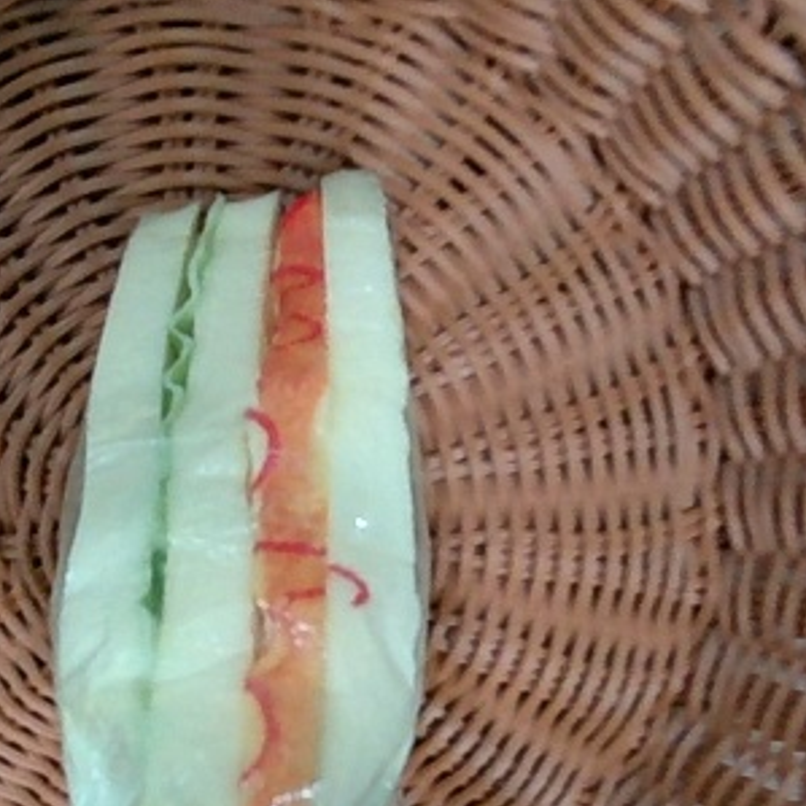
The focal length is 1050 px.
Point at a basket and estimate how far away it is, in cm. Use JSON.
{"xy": [718, 491], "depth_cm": 21.5}
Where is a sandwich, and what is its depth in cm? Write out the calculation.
Pixel: (246, 626)
Edge pixels: (55, 640), (424, 640)
Span in the image = 424 − 55 = 369 px
Real span ≈ 5.0 cm
Distance from the camera = focal length × real span / span in the image = 1050 × 5.0 / 369 = 14.2 cm
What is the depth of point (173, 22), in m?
0.208
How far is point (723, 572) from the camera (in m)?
0.215
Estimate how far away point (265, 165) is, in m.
0.209
